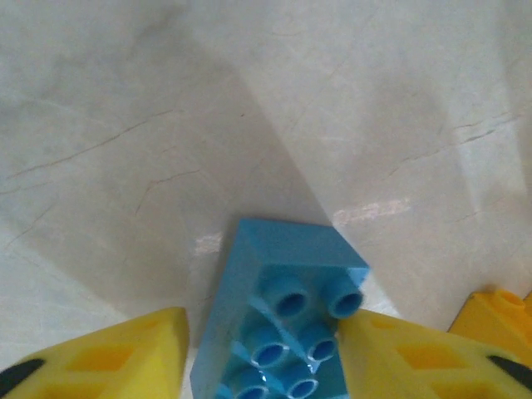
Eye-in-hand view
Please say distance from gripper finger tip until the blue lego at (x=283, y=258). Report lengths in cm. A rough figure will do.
About 3cm
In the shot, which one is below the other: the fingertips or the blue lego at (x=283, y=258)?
The fingertips
